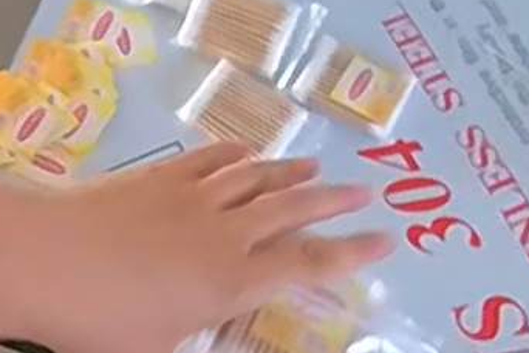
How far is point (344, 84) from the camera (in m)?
0.661
